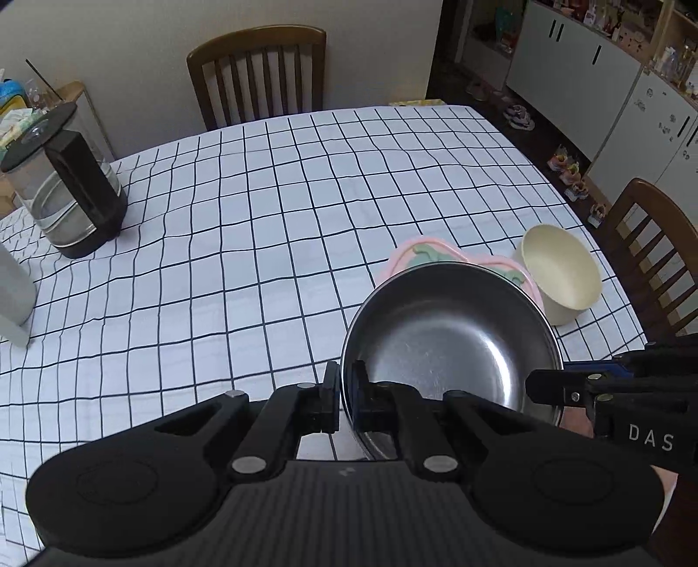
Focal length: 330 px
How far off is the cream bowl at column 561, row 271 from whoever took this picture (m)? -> Approx. 0.351 m.
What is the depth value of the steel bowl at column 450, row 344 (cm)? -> Approx. 18.2 cm.
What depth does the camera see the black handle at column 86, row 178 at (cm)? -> Approx. 24.7 cm.
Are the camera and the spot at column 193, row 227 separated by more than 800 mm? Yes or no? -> No.
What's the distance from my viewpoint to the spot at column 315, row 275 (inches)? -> Approx. 13.4 in.
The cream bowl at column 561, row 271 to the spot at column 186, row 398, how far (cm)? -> Approx. 44.9 cm.
